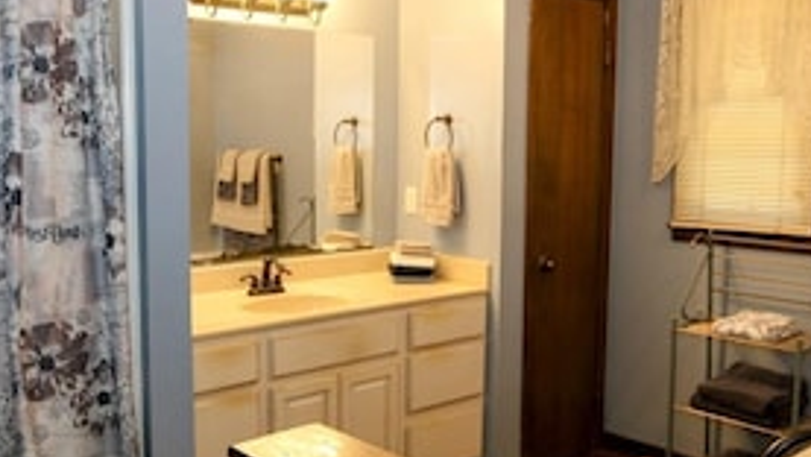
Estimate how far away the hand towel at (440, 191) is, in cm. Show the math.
Opposite edges: (440, 145), (439, 226)
Actual size: about 33.2 cm
Size in pixels = sqrt((440 - 439)^2 + (226 - 145)^2) = 81 px
Focal length: about 850 px
Distance = focal length * actual size / size in pixels = 850 * 33.2 / 81 = 348.4 cm
